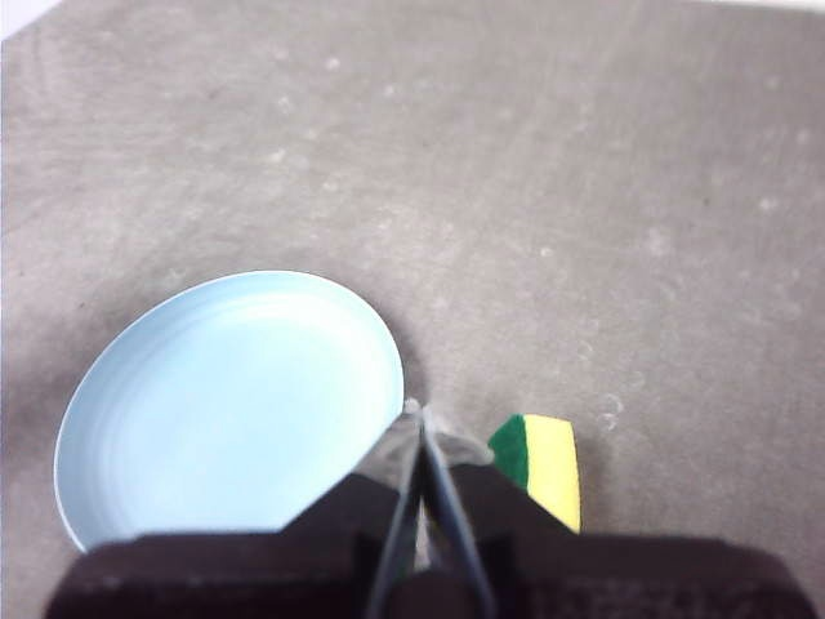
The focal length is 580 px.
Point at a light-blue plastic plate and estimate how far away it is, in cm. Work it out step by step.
Location: (241, 396)
Edges: (63, 421), (403, 387)
Span in the image = sqrt((403 - 63)^2 + (421 - 387)^2) = 342 px
Physical span ≈ 19.1 cm
Depth = focal length * physical span / span in the image = 580 * 19.1 / 342 = 32.4 cm
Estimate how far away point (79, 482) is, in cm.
31.4
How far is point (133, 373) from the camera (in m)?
0.362
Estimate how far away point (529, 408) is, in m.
0.337
